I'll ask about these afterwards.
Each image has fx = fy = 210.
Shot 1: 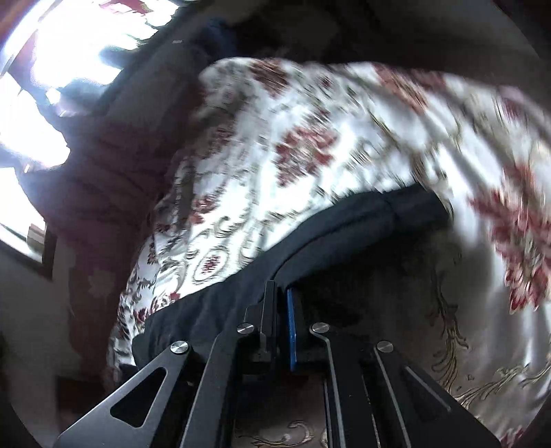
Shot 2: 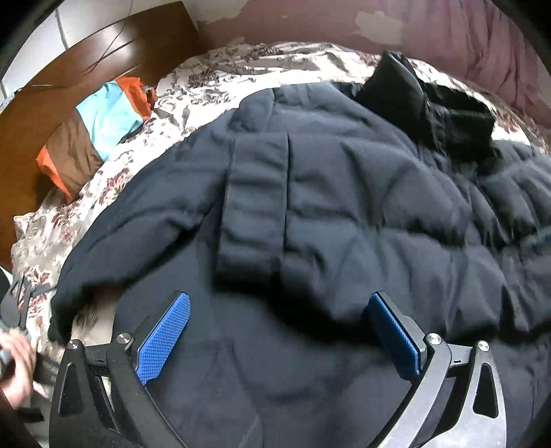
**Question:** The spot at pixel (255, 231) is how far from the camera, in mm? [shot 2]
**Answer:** Its depth is about 127 millimeters.

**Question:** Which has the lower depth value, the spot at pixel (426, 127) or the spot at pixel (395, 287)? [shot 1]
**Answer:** That would be the spot at pixel (395, 287).

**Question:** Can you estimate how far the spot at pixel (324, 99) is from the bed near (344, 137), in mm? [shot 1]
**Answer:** It comes to 143 millimeters.

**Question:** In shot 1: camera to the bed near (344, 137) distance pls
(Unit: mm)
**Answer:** The depth is 312 millimeters.

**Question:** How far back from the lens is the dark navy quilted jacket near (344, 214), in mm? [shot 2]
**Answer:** Its depth is about 136 millimeters.

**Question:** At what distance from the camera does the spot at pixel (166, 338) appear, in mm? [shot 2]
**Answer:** Its depth is about 81 millimeters.

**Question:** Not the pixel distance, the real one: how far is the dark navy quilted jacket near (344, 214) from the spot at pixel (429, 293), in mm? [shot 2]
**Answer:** My estimate is 84 millimeters.

